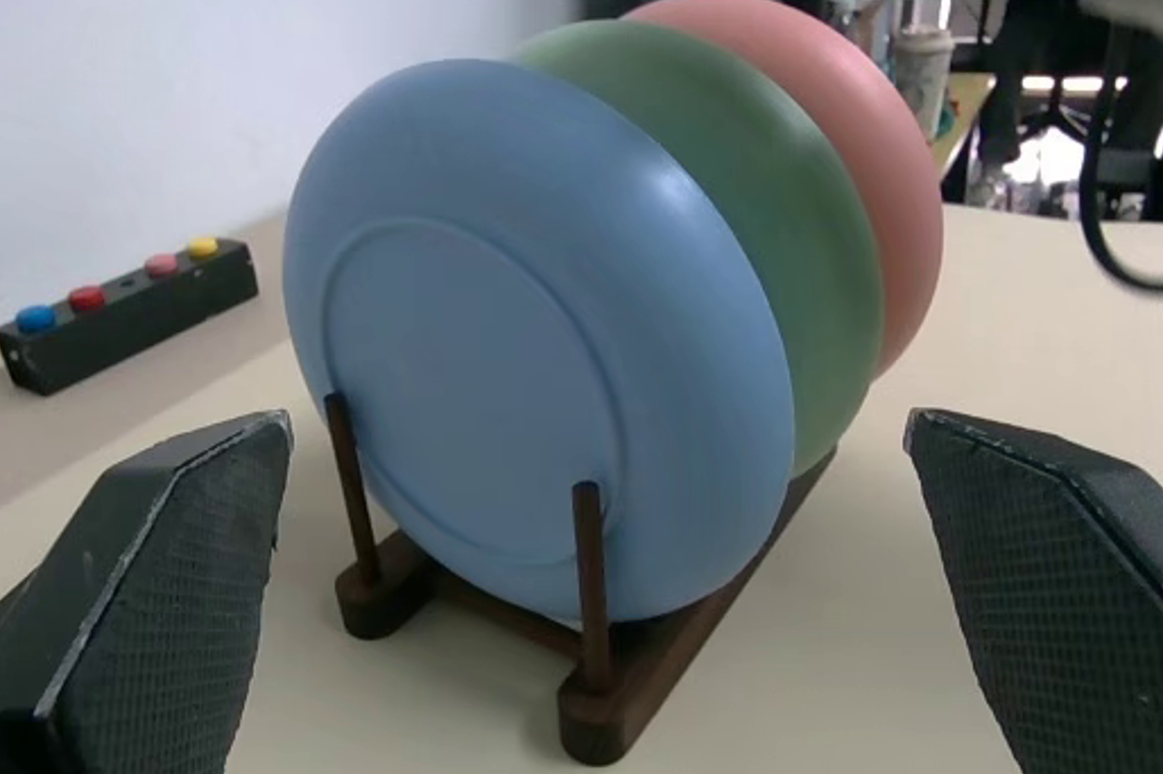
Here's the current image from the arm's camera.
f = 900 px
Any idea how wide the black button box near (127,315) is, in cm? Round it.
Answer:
I'd say 5 centimetres.
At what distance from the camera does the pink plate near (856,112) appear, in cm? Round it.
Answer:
It's roughly 30 centimetres from the lens.
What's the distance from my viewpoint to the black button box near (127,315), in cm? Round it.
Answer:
It's 57 centimetres away.
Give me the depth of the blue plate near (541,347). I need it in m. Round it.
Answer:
Roughly 0.24 metres.
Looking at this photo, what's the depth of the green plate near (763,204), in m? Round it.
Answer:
Roughly 0.26 metres from the viewpoint.
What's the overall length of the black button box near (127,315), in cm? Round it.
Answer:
I'd put the black button box near (127,315) at 17 centimetres.
